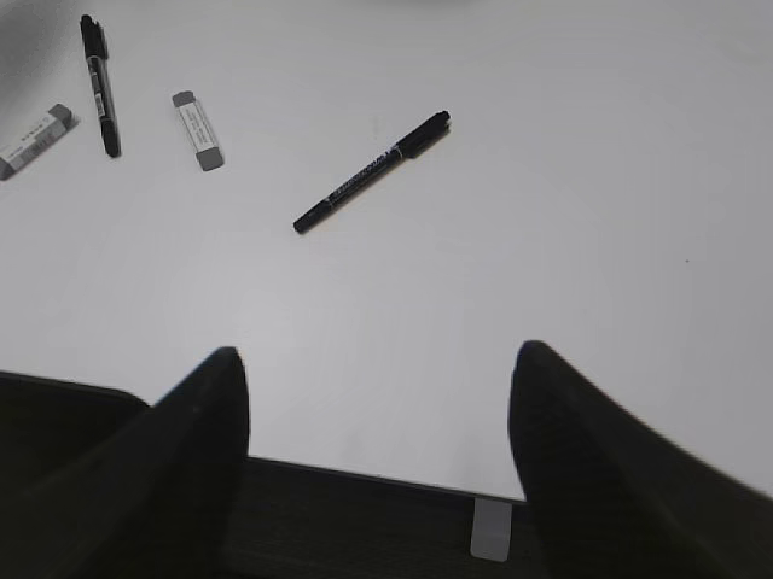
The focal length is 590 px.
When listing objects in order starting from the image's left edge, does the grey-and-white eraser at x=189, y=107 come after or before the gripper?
before
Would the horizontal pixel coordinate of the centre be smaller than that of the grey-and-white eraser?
no
